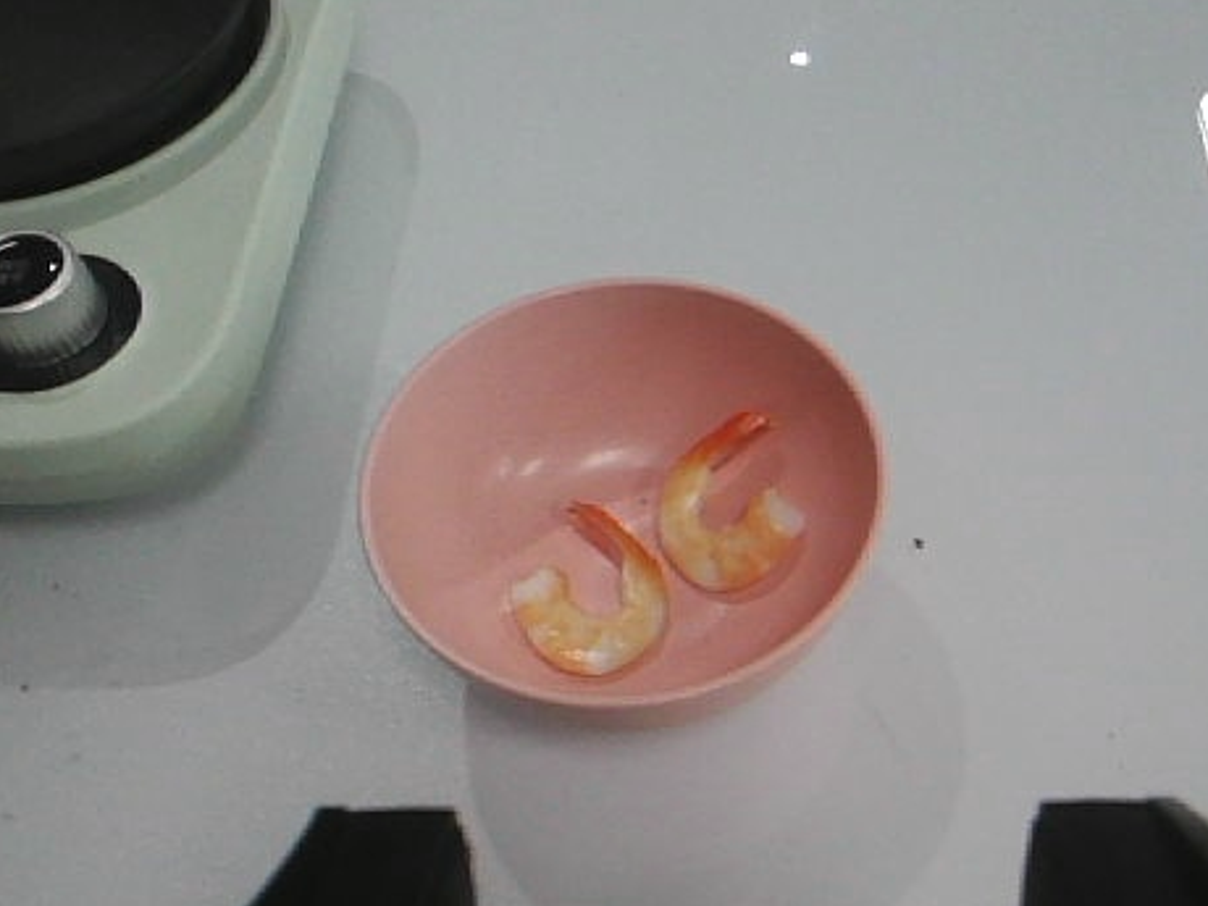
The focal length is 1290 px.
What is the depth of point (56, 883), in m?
0.336
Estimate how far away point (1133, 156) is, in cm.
47.9
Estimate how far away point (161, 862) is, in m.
0.339
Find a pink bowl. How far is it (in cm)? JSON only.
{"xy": [565, 397], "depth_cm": 37.6}
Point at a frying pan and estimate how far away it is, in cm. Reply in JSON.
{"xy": [40, 66], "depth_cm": 42.3}
